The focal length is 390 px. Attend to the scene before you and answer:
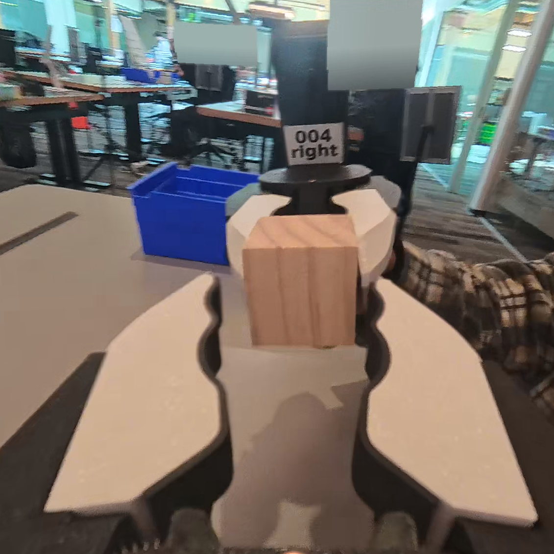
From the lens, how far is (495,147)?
3878 mm

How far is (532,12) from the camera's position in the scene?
4227 millimetres

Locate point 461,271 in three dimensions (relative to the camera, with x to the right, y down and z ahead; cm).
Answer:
(18.9, -0.3, 39.3)

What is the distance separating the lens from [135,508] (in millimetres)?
59

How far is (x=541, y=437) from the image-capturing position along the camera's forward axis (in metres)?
0.07

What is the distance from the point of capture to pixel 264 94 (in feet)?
6.15

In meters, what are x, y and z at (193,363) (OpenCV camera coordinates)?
(-0.018, 0.020, 0.088)

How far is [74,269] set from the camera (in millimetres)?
558

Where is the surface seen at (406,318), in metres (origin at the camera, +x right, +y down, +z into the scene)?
(0.035, 0.012, 0.103)

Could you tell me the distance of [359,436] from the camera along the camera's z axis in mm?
71

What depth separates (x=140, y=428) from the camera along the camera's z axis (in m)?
0.07

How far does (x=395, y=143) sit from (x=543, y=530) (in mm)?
2101

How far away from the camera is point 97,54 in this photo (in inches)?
183.05
